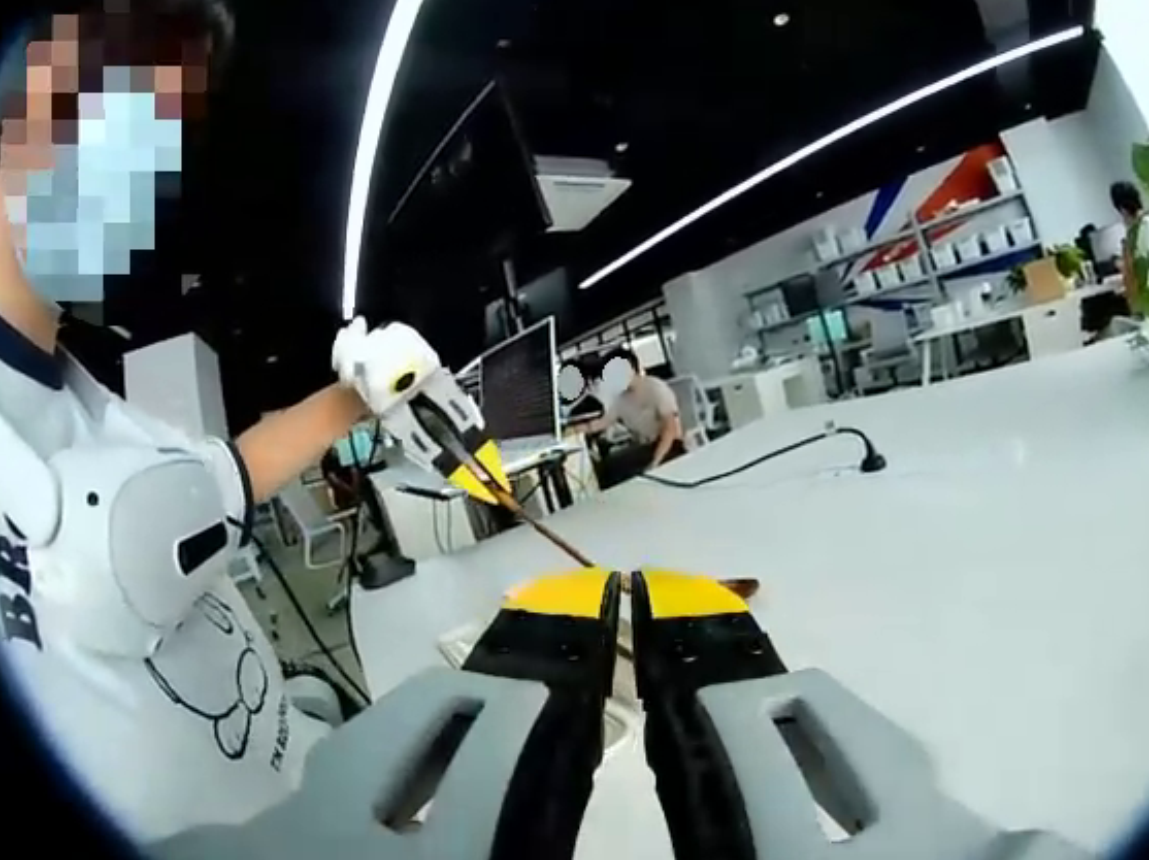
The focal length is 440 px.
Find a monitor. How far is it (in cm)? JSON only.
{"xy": [520, 399], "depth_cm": 88.6}
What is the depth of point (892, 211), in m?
4.049
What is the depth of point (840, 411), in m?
0.969
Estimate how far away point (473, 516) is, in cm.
210.6
